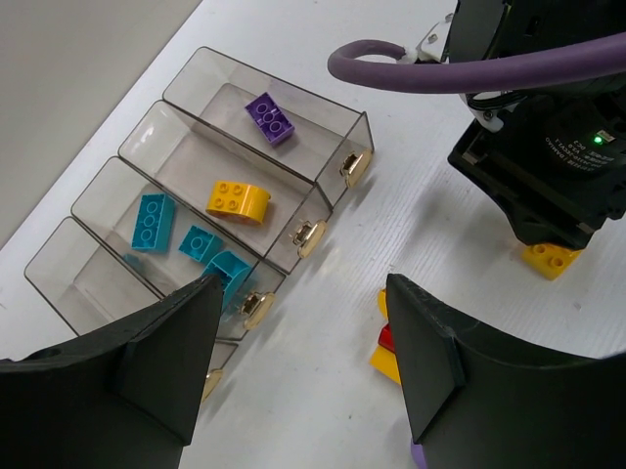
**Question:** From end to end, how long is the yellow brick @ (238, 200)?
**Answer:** approximately 5.7 cm

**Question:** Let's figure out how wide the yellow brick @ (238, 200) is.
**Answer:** approximately 3.4 cm

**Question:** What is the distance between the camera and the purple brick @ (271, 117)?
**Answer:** approximately 42.5 cm

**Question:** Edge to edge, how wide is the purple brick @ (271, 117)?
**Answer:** approximately 3.0 cm

